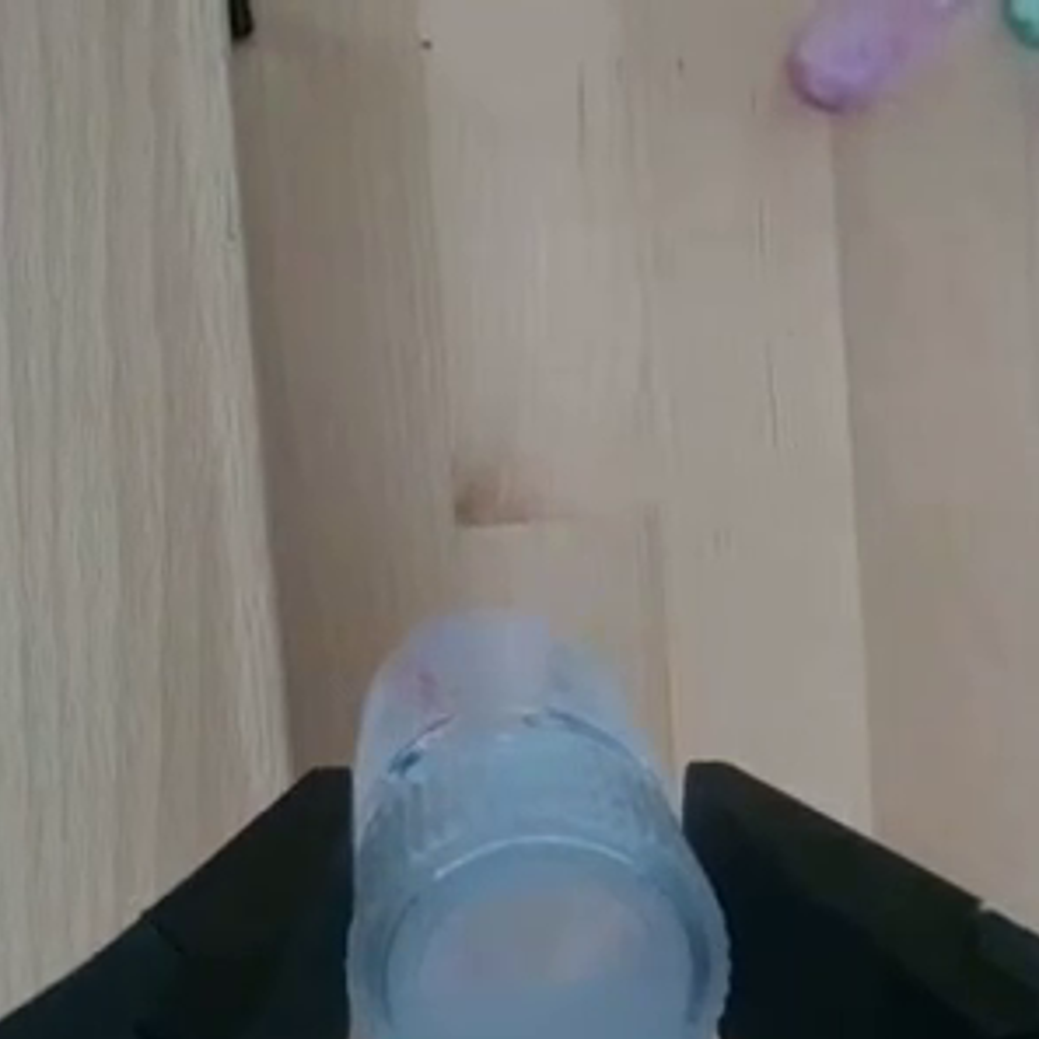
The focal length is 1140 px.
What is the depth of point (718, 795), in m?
0.100
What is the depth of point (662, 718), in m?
0.271
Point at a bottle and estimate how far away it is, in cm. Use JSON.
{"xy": [536, 942], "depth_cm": 8.5}
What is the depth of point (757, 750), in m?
0.272
